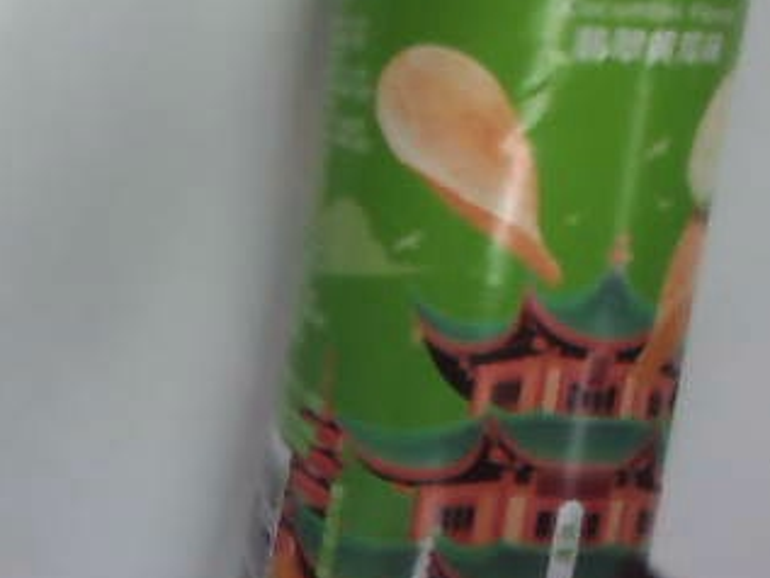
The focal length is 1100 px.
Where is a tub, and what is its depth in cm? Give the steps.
Location: (533, 173)
Edge pixels: (328, 111), (713, 178)
Size in the image = √((713 - 328)² + (178 - 111)²) = 391 px
Real size ≈ 5.6 cm
Depth = focal length × real size / size in the image = 1100 × 5.6 / 391 = 15.8 cm
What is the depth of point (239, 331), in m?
0.22
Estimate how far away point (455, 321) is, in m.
0.15
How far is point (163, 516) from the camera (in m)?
0.22
